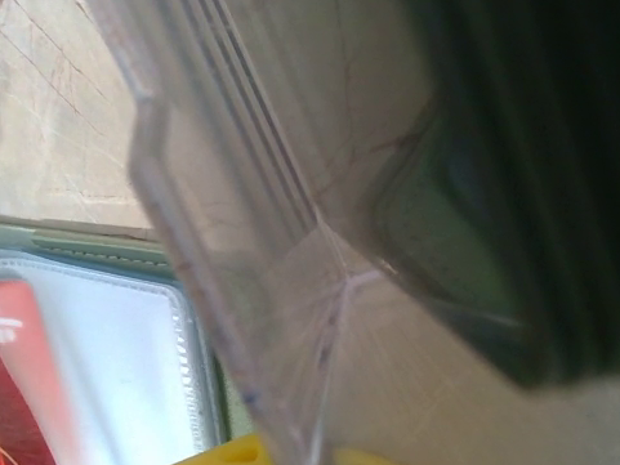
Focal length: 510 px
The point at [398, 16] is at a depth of 63 mm.
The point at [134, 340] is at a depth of 102 mm.
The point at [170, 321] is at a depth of 95 mm.
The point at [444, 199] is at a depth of 68 mm.
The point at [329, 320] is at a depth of 81 mm.
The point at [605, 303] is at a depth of 66 mm.
